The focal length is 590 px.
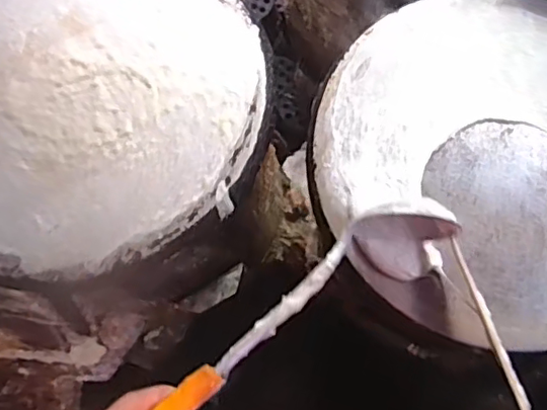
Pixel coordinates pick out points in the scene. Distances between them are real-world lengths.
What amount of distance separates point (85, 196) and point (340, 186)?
0.803 feet

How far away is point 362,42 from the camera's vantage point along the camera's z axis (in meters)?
0.614

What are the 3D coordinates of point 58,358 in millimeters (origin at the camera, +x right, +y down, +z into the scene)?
(-298, 215, 913)

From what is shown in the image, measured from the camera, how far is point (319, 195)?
0.573 meters

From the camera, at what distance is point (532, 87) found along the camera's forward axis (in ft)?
1.889

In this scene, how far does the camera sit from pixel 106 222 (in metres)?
0.593

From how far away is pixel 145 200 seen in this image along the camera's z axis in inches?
23.31

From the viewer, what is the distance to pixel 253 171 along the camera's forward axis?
605 mm

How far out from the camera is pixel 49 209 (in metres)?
0.599

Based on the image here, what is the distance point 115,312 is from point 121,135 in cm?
41.5

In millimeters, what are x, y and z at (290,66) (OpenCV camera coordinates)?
(44, -316, 1318)

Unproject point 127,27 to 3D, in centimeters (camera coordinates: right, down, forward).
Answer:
(-15.1, -19.0, 64.3)

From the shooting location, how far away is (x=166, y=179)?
595 mm

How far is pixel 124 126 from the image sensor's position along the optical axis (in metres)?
0.607
